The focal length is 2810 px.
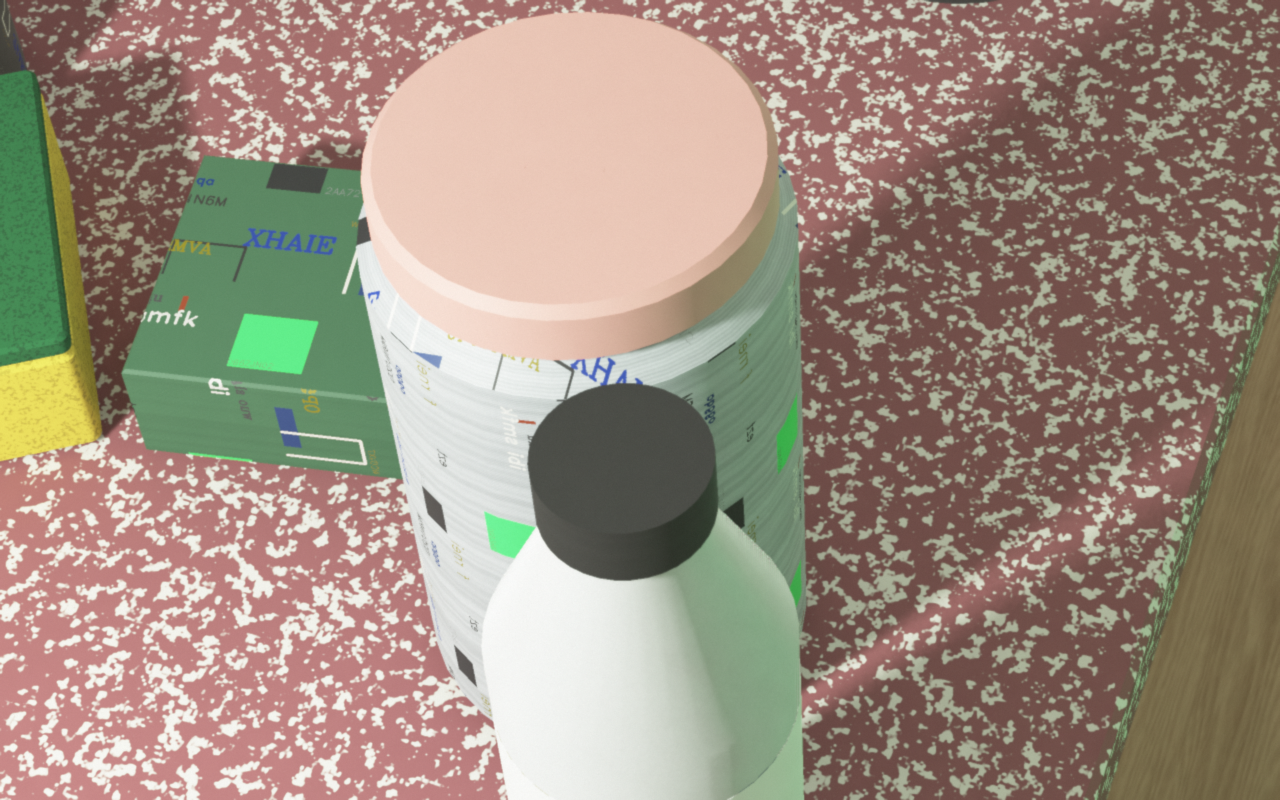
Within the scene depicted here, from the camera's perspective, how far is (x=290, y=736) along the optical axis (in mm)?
615

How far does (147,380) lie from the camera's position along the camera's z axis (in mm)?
643

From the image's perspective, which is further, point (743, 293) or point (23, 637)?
point (23, 637)

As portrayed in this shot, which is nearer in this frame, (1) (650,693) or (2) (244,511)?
(1) (650,693)

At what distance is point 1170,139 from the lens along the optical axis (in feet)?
2.33

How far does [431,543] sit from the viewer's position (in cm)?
56.9

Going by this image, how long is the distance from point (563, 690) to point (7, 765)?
0.20 meters

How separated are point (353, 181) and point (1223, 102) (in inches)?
8.76

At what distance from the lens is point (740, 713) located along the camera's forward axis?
47.1 centimetres

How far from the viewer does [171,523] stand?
653 mm

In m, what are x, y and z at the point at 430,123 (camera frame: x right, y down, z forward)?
(-0.039, -0.051, 0.519)

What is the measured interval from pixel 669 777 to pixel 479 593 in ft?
0.34

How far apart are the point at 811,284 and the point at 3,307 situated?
19.3cm

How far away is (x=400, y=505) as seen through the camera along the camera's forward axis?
0.65 m

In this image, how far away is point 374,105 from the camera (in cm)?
73.3

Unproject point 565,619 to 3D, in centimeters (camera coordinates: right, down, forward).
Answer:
(-1.2, 3.6, 46.0)
